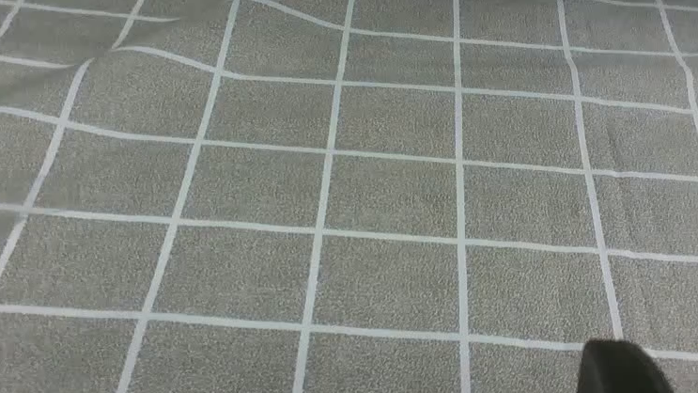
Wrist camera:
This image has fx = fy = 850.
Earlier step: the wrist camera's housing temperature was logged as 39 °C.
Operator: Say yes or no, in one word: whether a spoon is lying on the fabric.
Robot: No
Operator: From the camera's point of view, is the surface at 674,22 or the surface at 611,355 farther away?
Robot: the surface at 674,22
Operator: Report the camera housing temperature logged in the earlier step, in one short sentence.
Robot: The logged camera housing temperature was 39 °C.
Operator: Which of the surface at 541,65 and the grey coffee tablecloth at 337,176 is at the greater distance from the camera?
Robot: the surface at 541,65
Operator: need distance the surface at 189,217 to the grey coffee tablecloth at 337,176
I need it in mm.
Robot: 54 mm
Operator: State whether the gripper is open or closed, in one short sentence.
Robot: I can't tell whether the gripper is open or closed, because too little of it is in view.
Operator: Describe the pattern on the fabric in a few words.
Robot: White grid lines on grey
